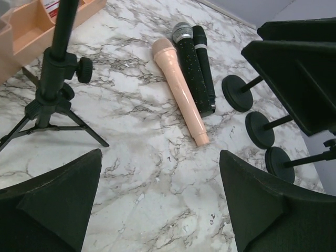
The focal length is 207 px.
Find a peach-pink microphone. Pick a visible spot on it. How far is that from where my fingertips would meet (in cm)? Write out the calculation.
Where the fingertips would meet: pixel (160, 154), depth ~ 14.9 cm
Peach-pink microphone: pixel (179, 89), depth ~ 41.1 cm
Ahead = object depth - fingertip depth = 41.1 - 14.9 = 26.2 cm
Right of the fingertips ~ 2.7 cm
Down from the fingertips ~ -9.7 cm
Total distance = sqrt(ahead**2 + right**2 + down**2) = sqrt(26.2**2 + 2.7**2 + (-9.7)**2) = 28.1 cm
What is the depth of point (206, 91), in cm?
46.3
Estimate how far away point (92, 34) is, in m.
0.378
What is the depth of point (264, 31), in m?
0.197
